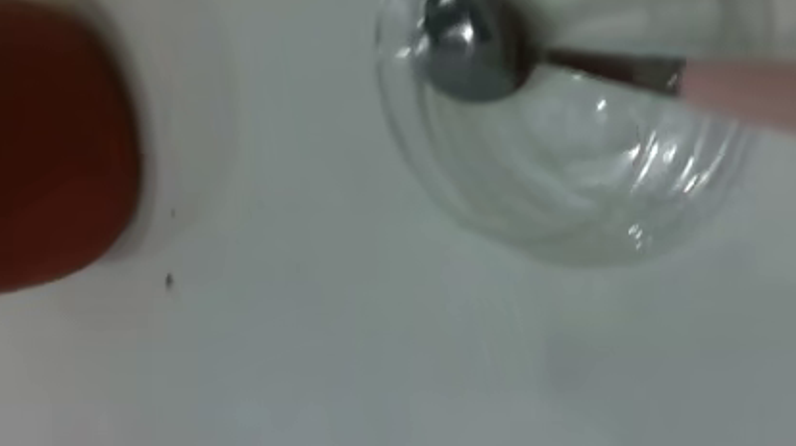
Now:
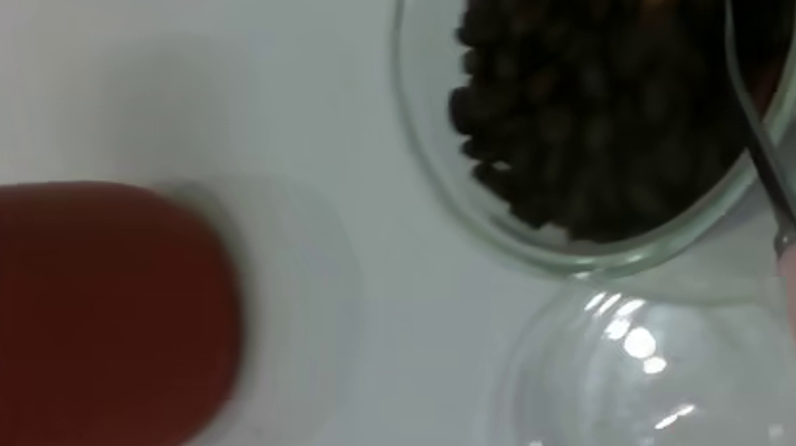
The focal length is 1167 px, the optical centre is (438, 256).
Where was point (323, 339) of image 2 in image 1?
[216, 99]
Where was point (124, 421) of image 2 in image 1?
[29, 230]
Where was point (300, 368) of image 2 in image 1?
[203, 139]
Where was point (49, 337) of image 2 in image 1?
out of view
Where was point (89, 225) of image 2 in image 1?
out of view
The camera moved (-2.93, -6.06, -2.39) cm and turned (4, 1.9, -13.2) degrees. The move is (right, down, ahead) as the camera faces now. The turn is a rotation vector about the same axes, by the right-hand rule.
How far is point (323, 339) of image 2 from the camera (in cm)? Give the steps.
Match in image 1: (216, 99)
Lens distortion: small
Corrected for the turn = (216, 99) rotated by (-4, -1.9, 13.2) degrees = (210, 129)
Shift in y = 129 - 339 = -210 px
Pixels from centre = 129 - 256 = -127 px
Depth = (focal length * move down - pixels from centre * move ahead) / shift = (1167 * (-6.06) - (-127) * (-2.39)) / (-210) = (-7072.02 - 303.53) / (-210) = -7375.55 / (-210) = 35.1 cm
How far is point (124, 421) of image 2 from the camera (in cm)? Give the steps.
Match in image 1: (29, 230)
Lens distortion: small
Corrected for the turn = (29, 230) rotated by (-4, -1.9, 13.2) degrees = (-6, 213)
Shift in y = 213 - 421 = -208 px
Pixels from centre = 213 - 256 = -43 px
Depth = (focal length * move down - pixels from centre * move ahead) / shift = (1167 * (-6.06) - (-43) * (-2.39)) / (-208) = (-7072.02 - 102.77) / (-208) = -7174.79 / (-208) = 34.5 cm
